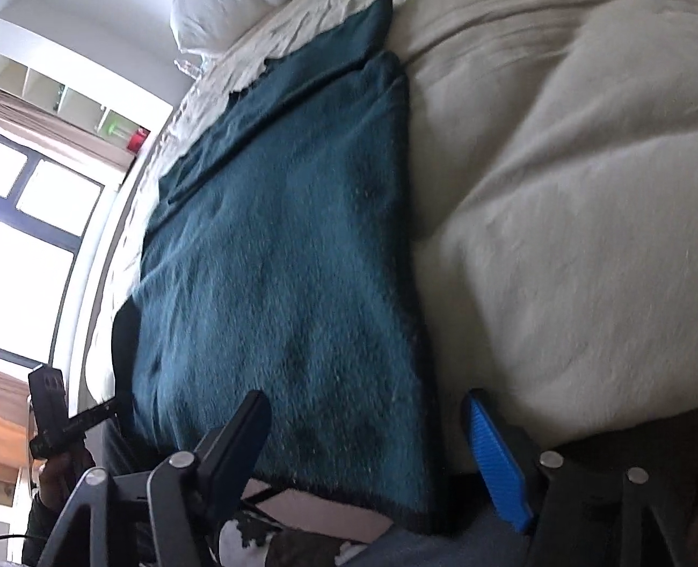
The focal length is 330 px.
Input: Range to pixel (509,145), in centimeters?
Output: 13.4 centimeters
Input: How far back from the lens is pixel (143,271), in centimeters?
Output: 44.4 centimeters
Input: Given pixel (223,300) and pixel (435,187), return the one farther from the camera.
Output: Pixel (223,300)
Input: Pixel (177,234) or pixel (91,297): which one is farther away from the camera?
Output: Pixel (91,297)
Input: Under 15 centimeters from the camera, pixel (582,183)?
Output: Yes
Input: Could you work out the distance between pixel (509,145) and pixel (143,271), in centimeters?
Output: 50.6 centimeters
